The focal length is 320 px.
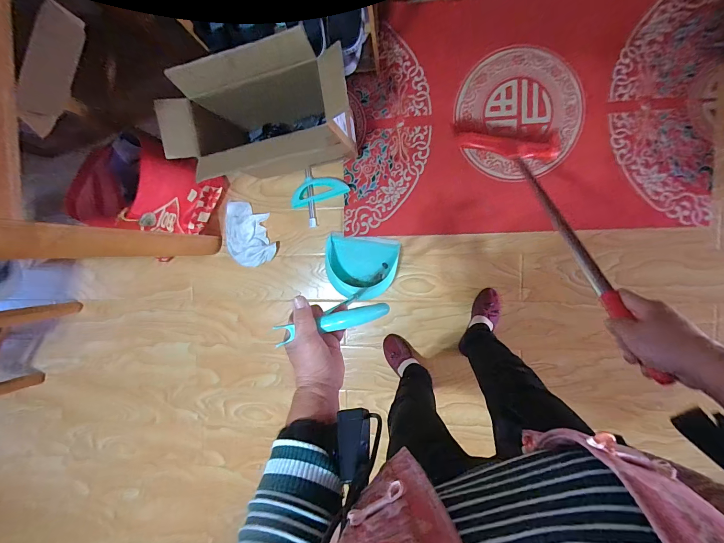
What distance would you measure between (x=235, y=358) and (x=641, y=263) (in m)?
1.397

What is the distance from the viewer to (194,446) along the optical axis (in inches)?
48.57

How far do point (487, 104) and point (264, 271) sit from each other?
93.8 centimetres

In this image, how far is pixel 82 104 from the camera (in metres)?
0.864

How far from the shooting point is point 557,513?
196 millimetres

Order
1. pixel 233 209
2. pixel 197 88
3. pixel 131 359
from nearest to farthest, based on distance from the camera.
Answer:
pixel 197 88 < pixel 233 209 < pixel 131 359

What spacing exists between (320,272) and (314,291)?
0.233 feet

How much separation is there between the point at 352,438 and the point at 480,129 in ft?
3.378

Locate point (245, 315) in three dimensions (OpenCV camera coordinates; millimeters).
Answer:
(-429, 162, 1193)

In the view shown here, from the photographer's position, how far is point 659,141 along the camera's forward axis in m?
0.983

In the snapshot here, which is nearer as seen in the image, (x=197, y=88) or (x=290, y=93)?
(x=197, y=88)

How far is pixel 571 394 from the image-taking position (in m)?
1.063

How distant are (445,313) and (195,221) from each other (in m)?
0.921

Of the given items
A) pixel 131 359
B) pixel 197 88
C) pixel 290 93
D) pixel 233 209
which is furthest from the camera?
pixel 131 359

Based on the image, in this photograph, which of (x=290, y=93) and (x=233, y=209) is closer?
(x=290, y=93)

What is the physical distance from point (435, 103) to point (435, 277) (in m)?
0.581

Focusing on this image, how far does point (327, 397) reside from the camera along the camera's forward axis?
38.2 cm

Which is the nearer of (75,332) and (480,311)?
(480,311)

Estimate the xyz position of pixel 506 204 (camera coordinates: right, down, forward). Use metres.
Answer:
(0.475, -0.222, 1.062)

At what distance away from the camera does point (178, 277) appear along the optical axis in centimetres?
117.0

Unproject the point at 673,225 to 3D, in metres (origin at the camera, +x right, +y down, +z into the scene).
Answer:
(0.973, -0.143, 1.009)

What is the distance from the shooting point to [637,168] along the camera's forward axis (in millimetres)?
1004

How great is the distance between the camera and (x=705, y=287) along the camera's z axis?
0.984 meters
